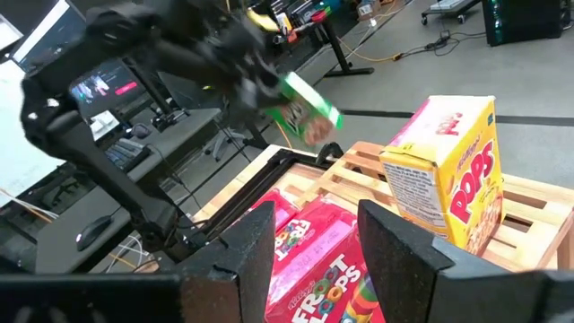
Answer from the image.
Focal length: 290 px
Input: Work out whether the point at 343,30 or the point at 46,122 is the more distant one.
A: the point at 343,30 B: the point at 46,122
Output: A
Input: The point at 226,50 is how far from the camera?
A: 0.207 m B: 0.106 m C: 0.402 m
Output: C
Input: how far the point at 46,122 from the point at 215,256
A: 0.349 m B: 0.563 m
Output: B
